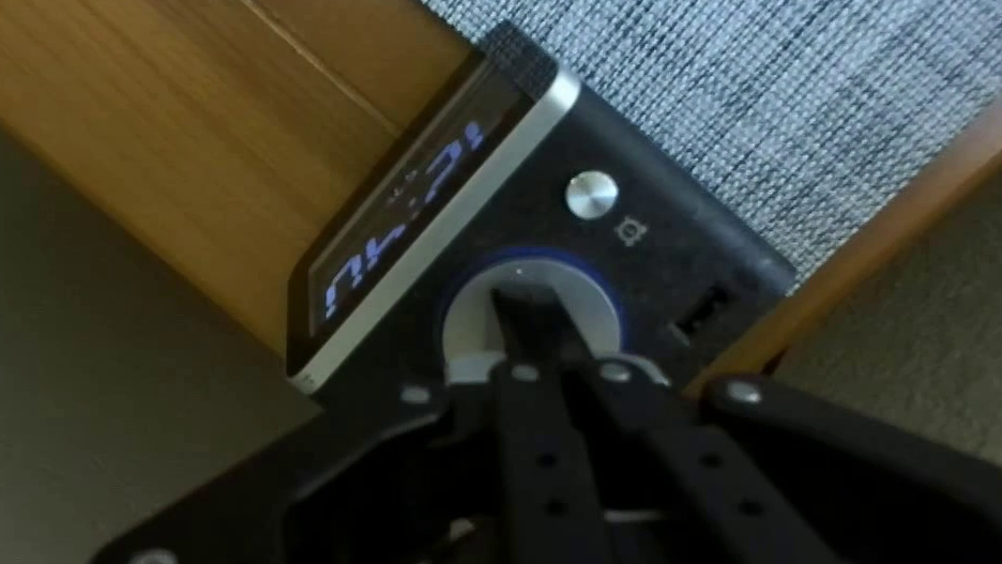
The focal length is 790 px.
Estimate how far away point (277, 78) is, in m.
0.231
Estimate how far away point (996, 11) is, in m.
0.203
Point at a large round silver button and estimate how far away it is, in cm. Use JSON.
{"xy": [473, 313], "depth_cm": 17.2}
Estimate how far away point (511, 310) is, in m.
0.154
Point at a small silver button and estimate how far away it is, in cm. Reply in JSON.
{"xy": [591, 195], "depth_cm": 16.5}
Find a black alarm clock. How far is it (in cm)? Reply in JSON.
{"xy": [670, 239], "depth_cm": 16.6}
